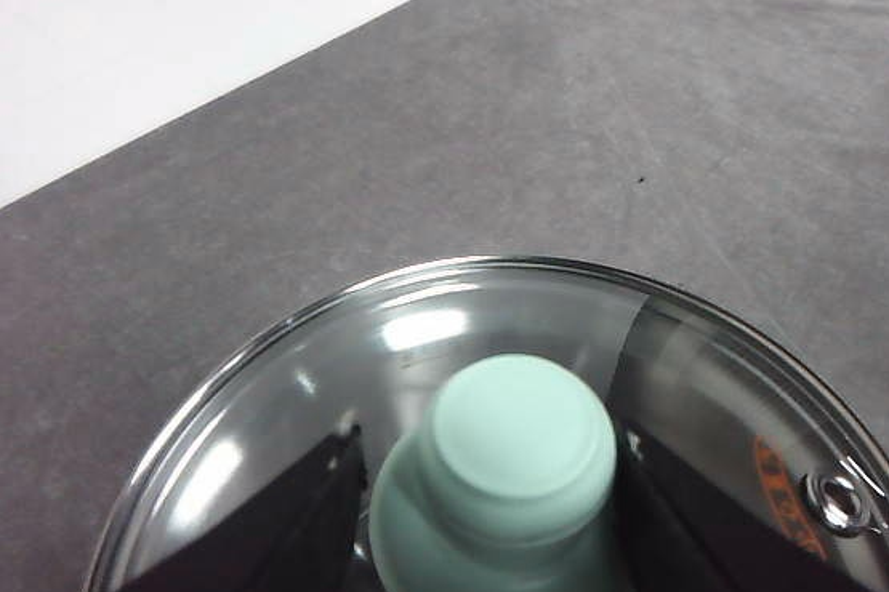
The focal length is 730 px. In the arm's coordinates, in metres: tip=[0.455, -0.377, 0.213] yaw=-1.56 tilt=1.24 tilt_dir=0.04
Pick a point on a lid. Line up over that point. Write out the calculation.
Lid: pixel (724, 397)
Going straight down, the gripper lands at: (492, 444)
Error right in the picture ~ 0.052 m
Error up in the picture ~ 0.036 m
Picture right, in the arm's axes = (cos(yaw), sin(yaw)) = (cos(-1.56), sin(-1.56)) = (0.011, -1.000)
Picture up, in the arm's axes = (-sin(yaw), cos(yaw)) = (1.000, 0.011)
Move = error right * picture right + error up * picture up = 0.052 * (0.011, -1.000) + 0.036 * (1.000, 0.011) = (0.037, -0.052) m
New position = tip + move = (0.455, -0.377) + (0.037, -0.052) = (0.492, -0.429) m
Length of the move = sqrt(0.037**2 + (-0.052)**2) = 0.064 m
Already lined up (within 0.02 m)? 0.064 >= 0.02, so no
